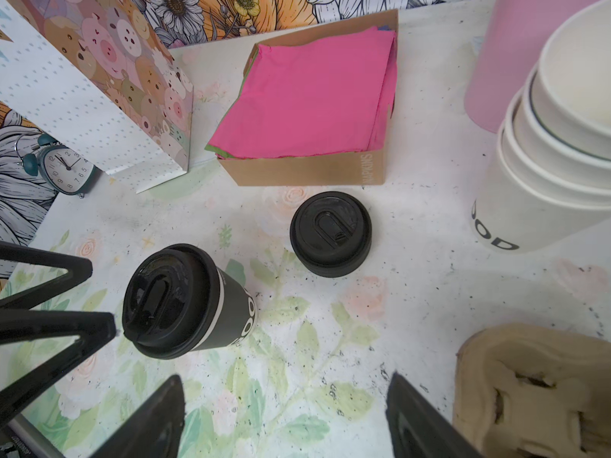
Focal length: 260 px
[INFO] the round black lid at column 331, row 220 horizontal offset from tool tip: 1.9 inches right
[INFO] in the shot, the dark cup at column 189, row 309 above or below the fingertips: above
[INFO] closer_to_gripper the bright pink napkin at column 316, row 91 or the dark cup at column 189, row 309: the dark cup
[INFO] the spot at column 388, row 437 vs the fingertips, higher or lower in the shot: lower
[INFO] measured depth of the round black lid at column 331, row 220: 10.8 inches
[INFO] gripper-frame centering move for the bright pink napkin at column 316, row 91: 1.5 inches right, 3.9 inches up
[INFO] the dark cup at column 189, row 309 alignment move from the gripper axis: 2.9 inches left, 1.6 inches down
